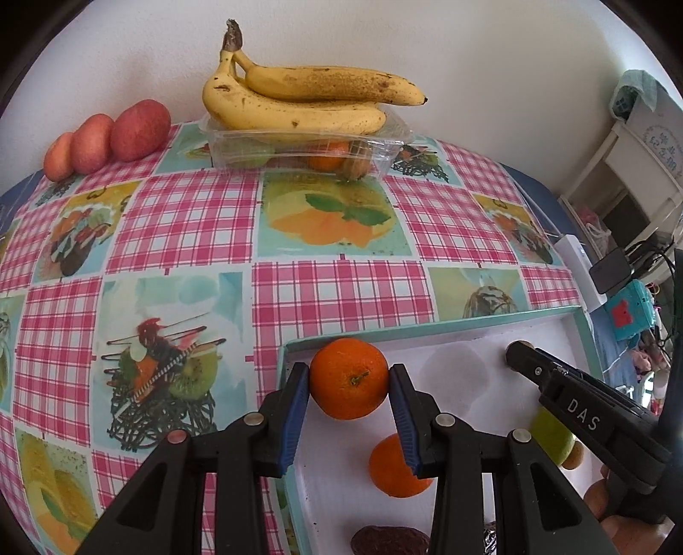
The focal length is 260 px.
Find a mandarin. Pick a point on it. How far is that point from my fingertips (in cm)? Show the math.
Where the fingertips would meet: at (345, 368), depth ~ 13.1 cm
Mandarin: at (349, 370), depth ~ 10.6 cm
Forward = object depth - fingertip depth = 10.6 - 13.1 = -2.5 cm
Right of the fingertips ~ 0.2 cm
Down from the fingertips ~ -0.6 cm
Straight-line distance = sqrt(forward**2 + right**2 + down**2) = sqrt((-2.5)**2 + 0.2**2 + (-0.6)**2) = 2.6 cm
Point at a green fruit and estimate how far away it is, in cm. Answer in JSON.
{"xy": [195, 378], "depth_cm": 12.7}
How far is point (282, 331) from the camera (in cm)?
15.1
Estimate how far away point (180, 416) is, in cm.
11.5
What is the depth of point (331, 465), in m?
0.120
